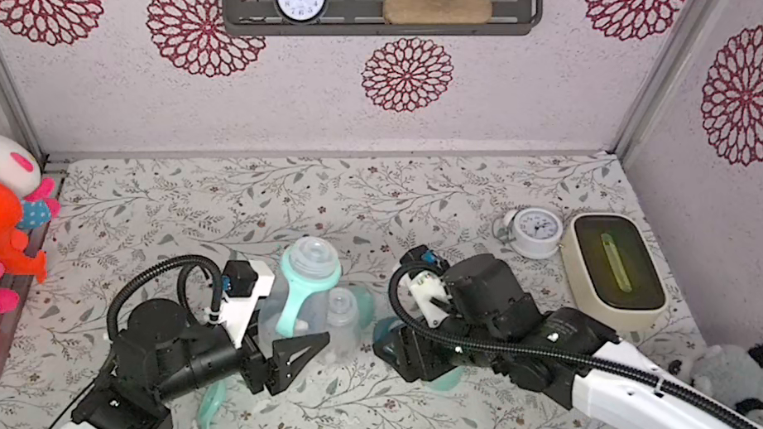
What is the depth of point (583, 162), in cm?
123.9
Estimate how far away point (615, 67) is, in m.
1.135
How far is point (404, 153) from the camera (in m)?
1.275
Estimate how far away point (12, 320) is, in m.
1.017
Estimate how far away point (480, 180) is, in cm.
120.9
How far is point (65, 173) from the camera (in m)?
1.225
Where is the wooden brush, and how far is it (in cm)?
(400, 6), 92.2 cm
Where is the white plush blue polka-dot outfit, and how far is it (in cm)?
(0, 159), 95.5 cm
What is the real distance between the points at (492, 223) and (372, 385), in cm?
38.8
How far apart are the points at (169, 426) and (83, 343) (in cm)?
40.8
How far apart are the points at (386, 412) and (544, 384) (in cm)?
38.4
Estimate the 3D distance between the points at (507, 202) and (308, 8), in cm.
53.5
